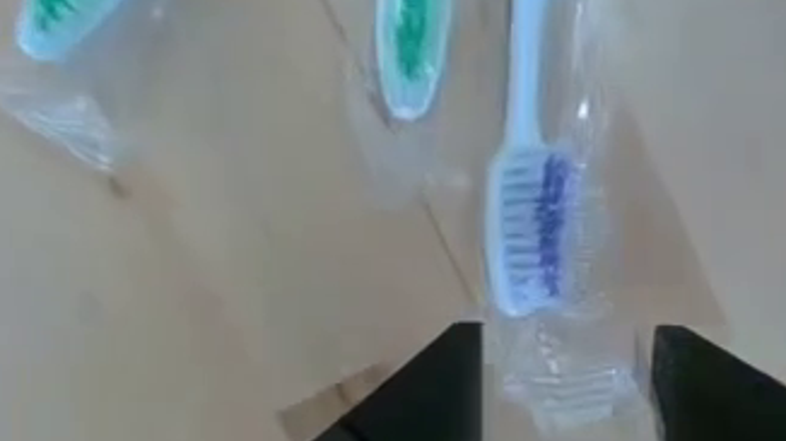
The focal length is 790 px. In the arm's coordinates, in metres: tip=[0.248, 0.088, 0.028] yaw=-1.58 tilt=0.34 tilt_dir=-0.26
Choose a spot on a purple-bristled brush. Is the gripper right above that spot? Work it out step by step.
Purple-bristled brush: at (531, 220)
Where the gripper would land: (531, 313)
Error right in the picture ≈ -0.001 m
Error up in the picture ≈ 0.018 m
Picture right, in the arm's axes = (cos(yaw), sin(yaw)) = (cos(-1.58), sin(-1.58)) = (-0.009, -1.000)
Picture up, in the arm's axes = (-sin(yaw), cos(yaw)) = (1.000, -0.009)
Move = error right * picture right + error up * picture up = -0.001 * (-0.009, -1.000) + 0.018 * (1.000, -0.009) = (0.018, 0.001) m
New position = tip + move = (0.248, 0.088) + (0.018, 0.001) = (0.266, 0.089) m
Length of the move = sqrt(0.018^2 + 0.001^2) = 0.018 m
Lined up (within 0.02 m)? 0.018 < 0.02, so yes
